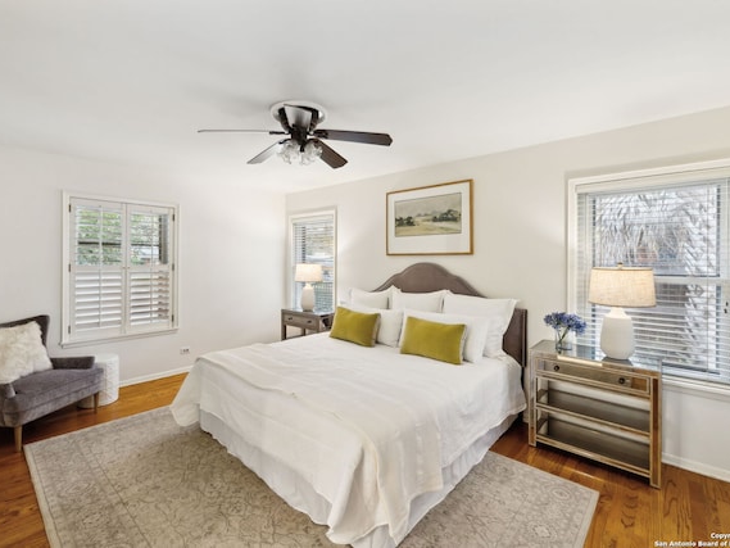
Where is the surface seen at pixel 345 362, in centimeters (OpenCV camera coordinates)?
(-16, 70, 285)

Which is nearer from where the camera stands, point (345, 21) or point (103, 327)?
point (345, 21)

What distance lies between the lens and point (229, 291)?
4.92 meters

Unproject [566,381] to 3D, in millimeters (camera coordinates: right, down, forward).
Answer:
(1478, 793, 2690)

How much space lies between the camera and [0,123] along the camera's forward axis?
271 centimetres

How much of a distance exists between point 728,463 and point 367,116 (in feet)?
11.1

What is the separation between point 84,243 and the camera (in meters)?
3.69

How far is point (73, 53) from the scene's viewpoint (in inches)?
70.6

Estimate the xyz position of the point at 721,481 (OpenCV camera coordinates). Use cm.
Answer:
(236, 138, 245)

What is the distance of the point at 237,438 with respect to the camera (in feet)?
8.41

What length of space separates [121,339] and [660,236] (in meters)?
5.17

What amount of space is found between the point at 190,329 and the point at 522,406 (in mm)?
3873

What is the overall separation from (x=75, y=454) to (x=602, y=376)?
3.83 meters

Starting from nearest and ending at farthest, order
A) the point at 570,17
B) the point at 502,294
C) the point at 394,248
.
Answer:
the point at 570,17
the point at 502,294
the point at 394,248

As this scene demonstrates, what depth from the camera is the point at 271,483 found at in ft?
7.36

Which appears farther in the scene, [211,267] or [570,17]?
[211,267]

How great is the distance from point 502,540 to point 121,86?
3368mm

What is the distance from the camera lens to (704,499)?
227cm

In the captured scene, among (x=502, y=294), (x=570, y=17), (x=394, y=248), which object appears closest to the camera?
(x=570, y=17)

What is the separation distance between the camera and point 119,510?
2.04 metres

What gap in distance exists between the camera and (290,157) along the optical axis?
248 cm

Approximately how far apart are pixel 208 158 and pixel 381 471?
11.1ft

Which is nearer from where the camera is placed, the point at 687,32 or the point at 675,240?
the point at 687,32
